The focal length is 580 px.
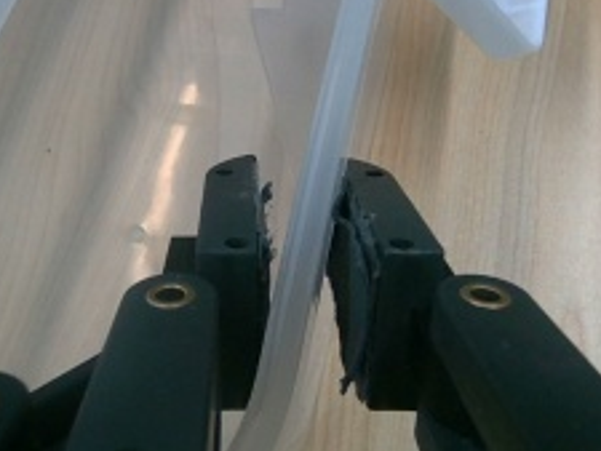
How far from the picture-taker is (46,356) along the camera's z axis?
0.588ft

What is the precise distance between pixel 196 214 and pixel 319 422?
0.077 metres

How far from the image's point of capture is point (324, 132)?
0.087m

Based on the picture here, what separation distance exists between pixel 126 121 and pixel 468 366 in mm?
175

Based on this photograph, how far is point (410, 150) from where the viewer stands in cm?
19.5

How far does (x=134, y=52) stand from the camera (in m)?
0.223

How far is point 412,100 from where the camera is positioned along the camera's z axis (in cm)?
20.2

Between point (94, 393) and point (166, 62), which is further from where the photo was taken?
point (166, 62)

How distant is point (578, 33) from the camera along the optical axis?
205 millimetres

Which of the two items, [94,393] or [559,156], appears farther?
[559,156]

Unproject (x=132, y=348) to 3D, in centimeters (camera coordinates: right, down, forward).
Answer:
(-1.9, 1.4, 6.5)

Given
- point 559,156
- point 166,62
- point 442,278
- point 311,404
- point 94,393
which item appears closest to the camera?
point 94,393

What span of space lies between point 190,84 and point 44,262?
0.275ft

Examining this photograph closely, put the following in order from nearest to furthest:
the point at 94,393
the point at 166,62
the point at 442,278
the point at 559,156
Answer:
the point at 94,393
the point at 442,278
the point at 559,156
the point at 166,62

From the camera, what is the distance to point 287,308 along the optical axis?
0.084 m

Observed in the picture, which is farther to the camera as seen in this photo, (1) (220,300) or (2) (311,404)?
(2) (311,404)

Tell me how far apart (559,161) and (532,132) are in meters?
0.013

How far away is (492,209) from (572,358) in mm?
124

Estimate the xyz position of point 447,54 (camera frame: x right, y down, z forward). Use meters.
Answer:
(0.051, -0.060, 0.208)

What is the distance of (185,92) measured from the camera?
213mm

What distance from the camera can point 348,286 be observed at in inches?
3.60

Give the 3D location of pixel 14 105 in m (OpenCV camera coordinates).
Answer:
(-0.113, -0.047, 0.219)

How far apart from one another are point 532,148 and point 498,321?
13.4cm
